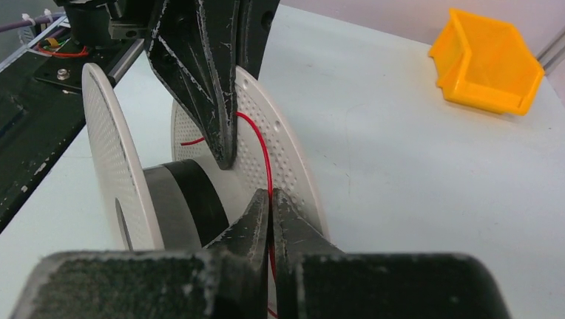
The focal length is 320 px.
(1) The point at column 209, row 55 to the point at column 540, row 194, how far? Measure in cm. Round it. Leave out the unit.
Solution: 48
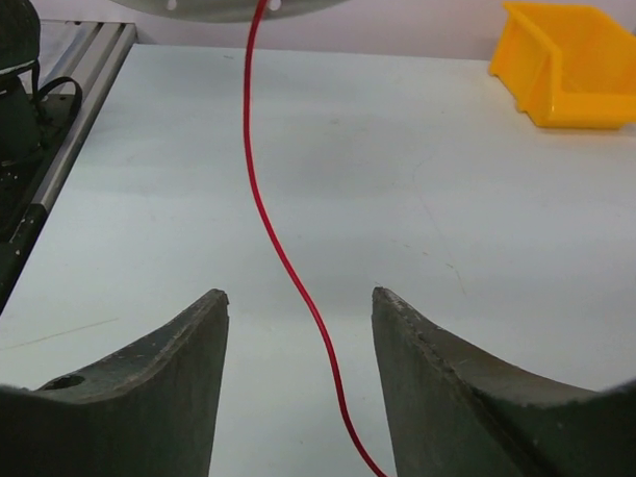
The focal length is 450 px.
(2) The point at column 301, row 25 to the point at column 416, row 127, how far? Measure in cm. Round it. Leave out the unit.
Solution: 26
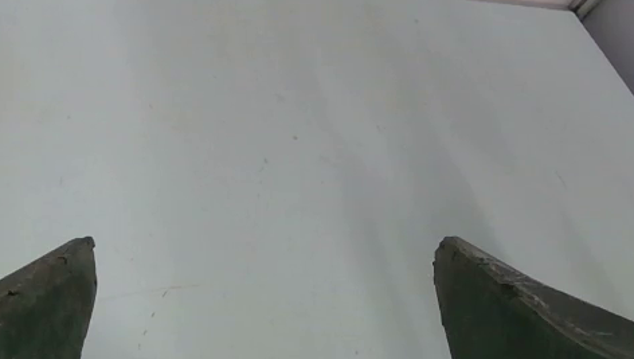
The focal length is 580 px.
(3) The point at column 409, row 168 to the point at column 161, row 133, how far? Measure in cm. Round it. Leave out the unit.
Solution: 26
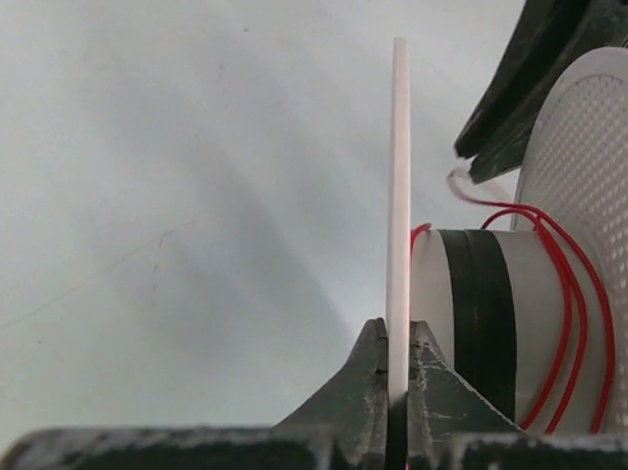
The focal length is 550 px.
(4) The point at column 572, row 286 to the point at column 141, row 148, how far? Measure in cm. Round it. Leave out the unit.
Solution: 37
